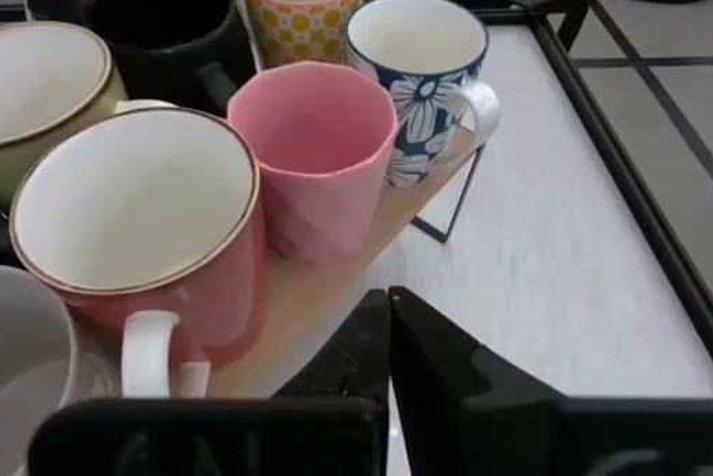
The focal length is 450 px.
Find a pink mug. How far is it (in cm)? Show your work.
Location: (311, 113)
Edge pixels: (288, 65), (360, 244)
Apparent size = √((360 - 288)² + (244 - 65)²) = 193 px
Physical size ≈ 11.4 cm
Depth = focal length × physical size / apparent size = 450 × 11.4 / 193 = 26.6 cm
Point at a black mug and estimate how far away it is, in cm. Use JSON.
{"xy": [165, 20], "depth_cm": 29.6}
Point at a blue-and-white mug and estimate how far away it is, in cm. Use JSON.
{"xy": [415, 38], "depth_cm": 26.2}
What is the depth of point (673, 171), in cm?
170.1
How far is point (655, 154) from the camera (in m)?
1.750
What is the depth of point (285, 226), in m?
0.256
